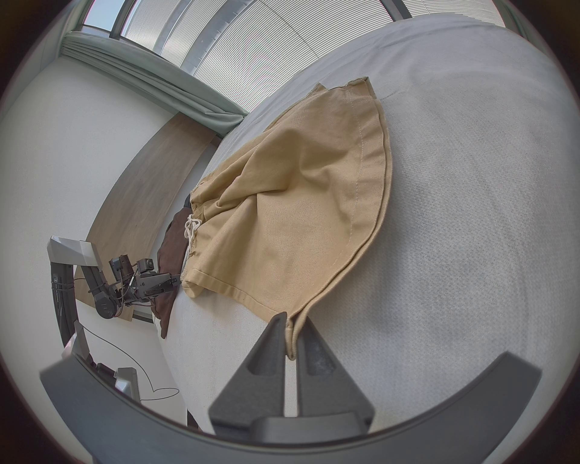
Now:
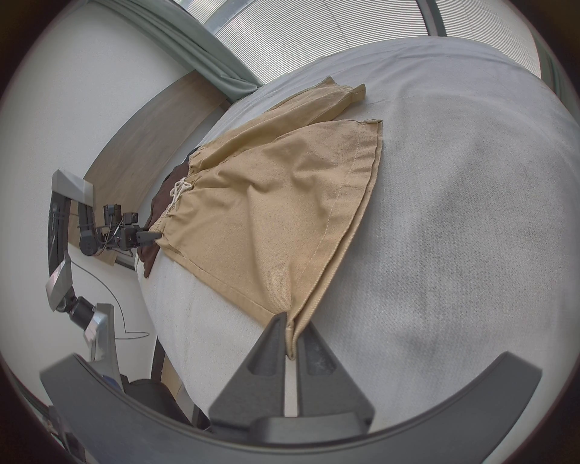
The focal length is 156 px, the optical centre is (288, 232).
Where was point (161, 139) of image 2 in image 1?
[159, 186]
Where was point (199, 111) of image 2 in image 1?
[192, 152]
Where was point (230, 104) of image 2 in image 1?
[220, 138]
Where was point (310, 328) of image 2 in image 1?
on the gripper
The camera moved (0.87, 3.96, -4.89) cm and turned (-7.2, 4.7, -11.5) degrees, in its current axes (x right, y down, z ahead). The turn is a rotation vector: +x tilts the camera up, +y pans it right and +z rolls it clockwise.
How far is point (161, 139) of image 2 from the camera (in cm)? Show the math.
Match in image 1: (159, 186)
Lens distortion: too large to triangulate
Estimated depth ≈ 72.7 cm
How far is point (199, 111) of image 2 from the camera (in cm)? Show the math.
Match in image 1: (192, 152)
Lens distortion: too large to triangulate
Estimated depth ≈ 89.1 cm
